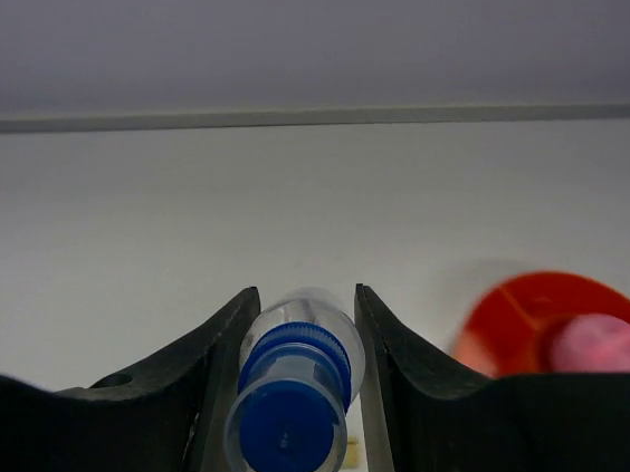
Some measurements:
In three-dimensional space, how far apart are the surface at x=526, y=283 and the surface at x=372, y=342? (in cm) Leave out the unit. 27.6
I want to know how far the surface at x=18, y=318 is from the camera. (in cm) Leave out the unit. 47.1
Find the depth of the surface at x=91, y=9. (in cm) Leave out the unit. 49.6
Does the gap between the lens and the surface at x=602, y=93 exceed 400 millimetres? yes
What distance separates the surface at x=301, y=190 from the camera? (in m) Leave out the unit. 0.504
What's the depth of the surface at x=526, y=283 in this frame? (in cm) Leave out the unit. 33.0
